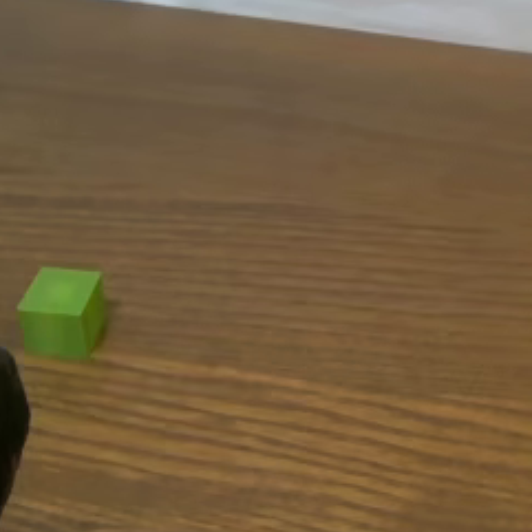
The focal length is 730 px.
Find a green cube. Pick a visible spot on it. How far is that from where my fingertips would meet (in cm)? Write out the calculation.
Where the fingertips would meet: pixel (376, 391), depth ≈ 9.9 cm
Green cube: pixel (62, 312), depth ≈ 29.9 cm
Forward = object depth − fingertip depth = 29.9 − 9.9 = 20.0 cm
Right of the fingertips ≈ -12.9 cm
Down from the fingertips ≈ 2.9 cm
Distance = √(forward² + right² + down²) = √(20.0² + (-12.9)² + 2.9²) = 24.0 cm
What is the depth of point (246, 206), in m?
0.410
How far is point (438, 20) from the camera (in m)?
0.631
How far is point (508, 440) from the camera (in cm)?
29.4
